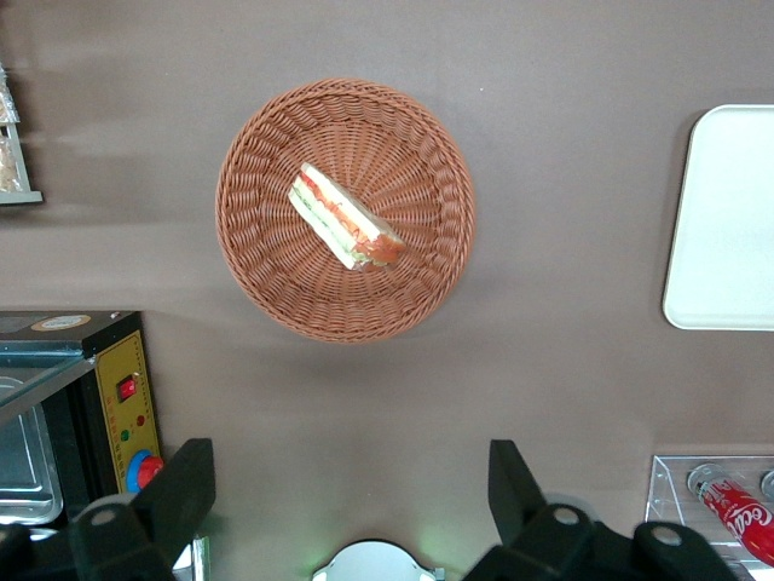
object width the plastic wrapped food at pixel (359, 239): 55 millimeters.
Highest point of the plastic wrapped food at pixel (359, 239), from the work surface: 124 millimeters.
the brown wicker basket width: 287 millimeters.
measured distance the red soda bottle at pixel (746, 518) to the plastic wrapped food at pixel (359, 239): 566 millimeters.
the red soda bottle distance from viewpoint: 559 millimeters.
